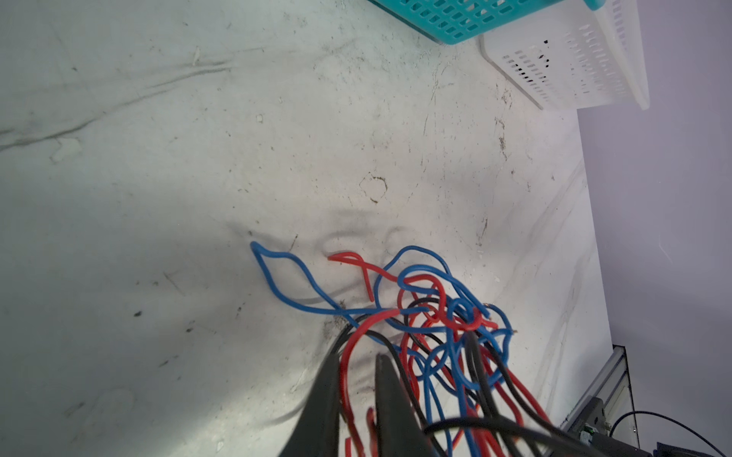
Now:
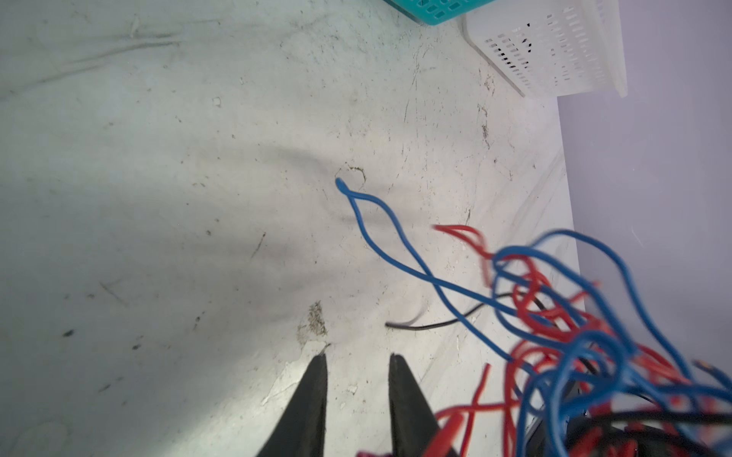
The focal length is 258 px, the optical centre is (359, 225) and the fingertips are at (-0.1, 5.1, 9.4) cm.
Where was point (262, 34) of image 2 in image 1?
[299, 58]
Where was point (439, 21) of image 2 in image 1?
[457, 40]
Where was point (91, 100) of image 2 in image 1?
[162, 118]
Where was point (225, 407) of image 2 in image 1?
[260, 391]
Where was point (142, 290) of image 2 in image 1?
[195, 281]
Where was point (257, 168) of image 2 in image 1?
[292, 177]
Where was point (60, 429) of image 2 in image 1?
[129, 395]
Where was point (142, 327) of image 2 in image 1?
[194, 313]
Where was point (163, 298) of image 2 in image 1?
[212, 288]
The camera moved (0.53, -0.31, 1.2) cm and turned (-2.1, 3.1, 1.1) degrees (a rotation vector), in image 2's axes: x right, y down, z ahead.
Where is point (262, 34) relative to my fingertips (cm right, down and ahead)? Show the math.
In image 1: (299, 58)
Lens distortion: small
With the camera's turn undone = (299, 58) rotated by (2.1, -3.1, -1.1) degrees = (279, 43)
Shift in x = 279 - 262 = 17 px
Pixels from centre = 279 - 359 = -80 px
Depth = (focal length × move right - pixels from centre × move ahead) / shift = (258 × 0.53 - (-80) × 1.2) / 17 = (136.74 - (-96)) / 17 = 232.74 / 17 = 13.7 cm
Right of the camera ≈ -5.1 cm
Down from the camera ≈ -9.5 cm
Offset = (right, down, depth) - fingertips = (-5.1, -9.5, 13.7) - (-0.1, 5.1, 9.4) = (-5.0, -14.6, 4.3) cm
Between the fingers? no
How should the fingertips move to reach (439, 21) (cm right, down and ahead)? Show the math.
In image 1: (457, 40)
Lens distortion: small
With the camera's turn undone = (457, 40) rotated by (2.1, -3.1, -1.1) degrees = (440, 27)
Shift in y = 27 - 21 = 6 px, too small to triangulate
Estimated depth ≈ 22.2 cm
Right of the camera ≈ 6.9 cm
Down from the camera ≈ -16.5 cm
Offset = (right, down, depth) - fingertips = (6.9, -16.5, 22.2) - (-0.1, 5.1, 9.4) = (7.0, -21.6, 12.8) cm
Between the fingers? no
